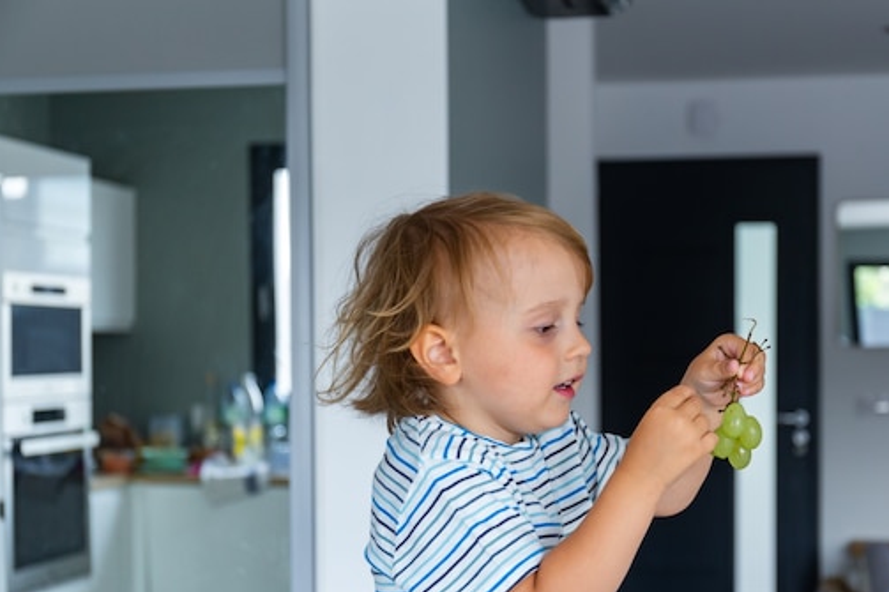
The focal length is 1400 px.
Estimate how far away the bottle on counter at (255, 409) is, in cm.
273.6
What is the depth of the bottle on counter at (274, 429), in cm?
272.1
